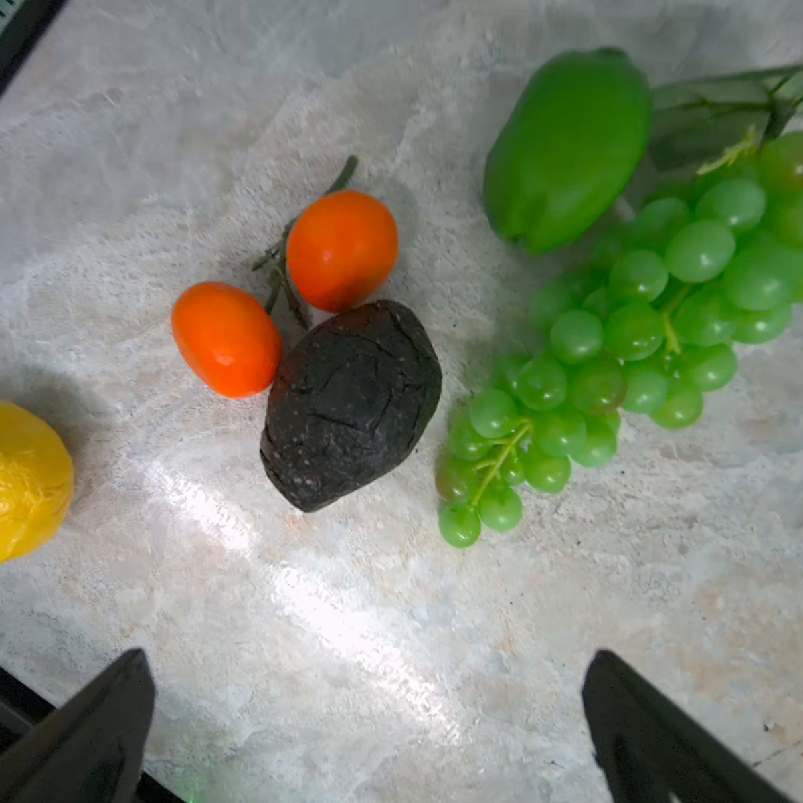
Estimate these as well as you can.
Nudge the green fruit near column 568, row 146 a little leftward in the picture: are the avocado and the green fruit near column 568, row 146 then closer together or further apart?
closer together
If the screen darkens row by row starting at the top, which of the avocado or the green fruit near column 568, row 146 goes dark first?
the green fruit
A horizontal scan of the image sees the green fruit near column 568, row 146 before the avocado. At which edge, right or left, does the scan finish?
left
